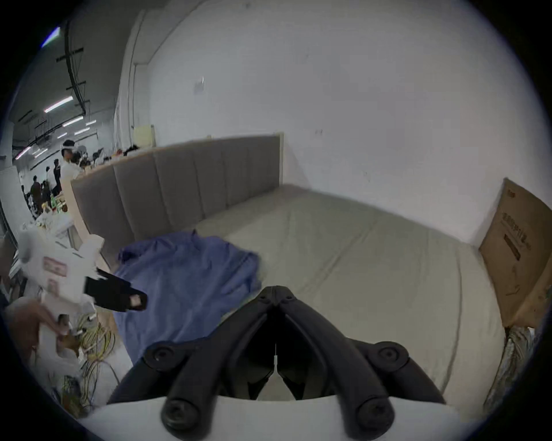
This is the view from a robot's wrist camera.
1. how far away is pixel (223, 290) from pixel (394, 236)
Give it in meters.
0.712 metres
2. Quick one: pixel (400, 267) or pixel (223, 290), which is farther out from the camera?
pixel (400, 267)
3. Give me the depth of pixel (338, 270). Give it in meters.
0.462 metres
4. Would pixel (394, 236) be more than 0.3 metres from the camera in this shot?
yep
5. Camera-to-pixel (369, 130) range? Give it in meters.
0.715 metres
